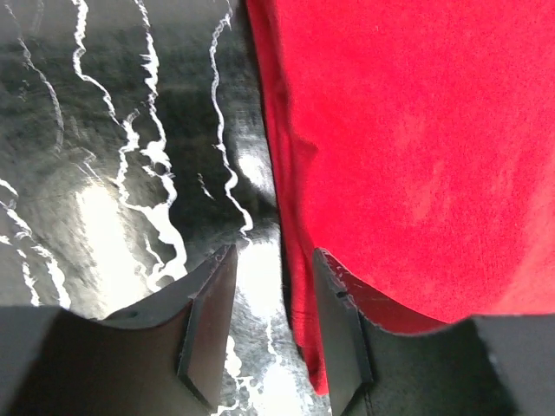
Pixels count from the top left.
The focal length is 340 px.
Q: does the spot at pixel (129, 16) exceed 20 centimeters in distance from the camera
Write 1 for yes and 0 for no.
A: 0
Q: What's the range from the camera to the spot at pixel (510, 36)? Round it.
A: 16 centimeters
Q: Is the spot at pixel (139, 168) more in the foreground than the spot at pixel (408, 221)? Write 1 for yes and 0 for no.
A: 1
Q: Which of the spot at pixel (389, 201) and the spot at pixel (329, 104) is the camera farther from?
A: the spot at pixel (389, 201)
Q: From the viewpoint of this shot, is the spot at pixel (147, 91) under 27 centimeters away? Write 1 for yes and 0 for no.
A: 1
